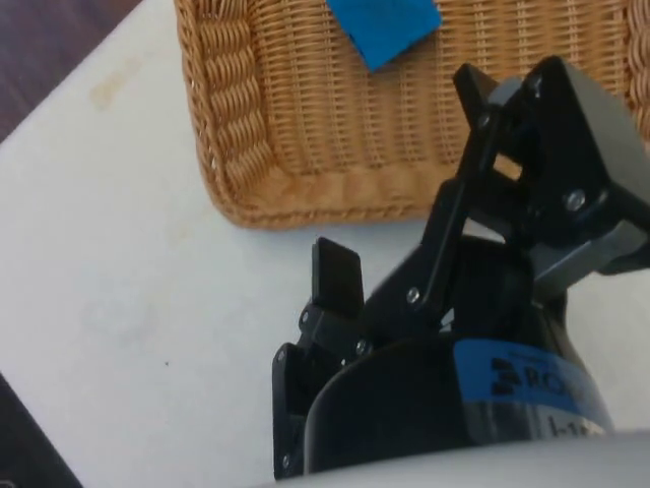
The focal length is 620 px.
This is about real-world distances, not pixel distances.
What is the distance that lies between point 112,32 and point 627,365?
17.46 inches

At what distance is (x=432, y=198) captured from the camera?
14.85 inches

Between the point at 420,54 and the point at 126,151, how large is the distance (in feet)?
0.796

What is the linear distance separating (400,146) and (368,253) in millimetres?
84

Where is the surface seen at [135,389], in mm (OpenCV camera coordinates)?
(-170, 120, 551)

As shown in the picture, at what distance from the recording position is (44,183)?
1.714ft

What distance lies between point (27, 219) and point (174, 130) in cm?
16.5

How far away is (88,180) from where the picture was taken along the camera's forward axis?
0.510 metres

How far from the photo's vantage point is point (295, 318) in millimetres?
490

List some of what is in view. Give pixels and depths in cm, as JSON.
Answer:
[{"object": "weave", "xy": [306, 112], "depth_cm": 43.6}]

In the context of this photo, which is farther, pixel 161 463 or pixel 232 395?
pixel 161 463

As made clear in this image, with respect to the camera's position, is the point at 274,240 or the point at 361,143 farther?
the point at 274,240

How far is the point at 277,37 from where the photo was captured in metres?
0.430

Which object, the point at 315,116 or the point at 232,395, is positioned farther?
the point at 232,395

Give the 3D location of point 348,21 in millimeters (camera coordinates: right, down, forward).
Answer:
(13, -135, 360)

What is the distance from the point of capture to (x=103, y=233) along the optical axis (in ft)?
1.703

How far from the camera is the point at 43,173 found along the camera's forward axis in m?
0.520

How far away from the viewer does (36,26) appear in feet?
1.614
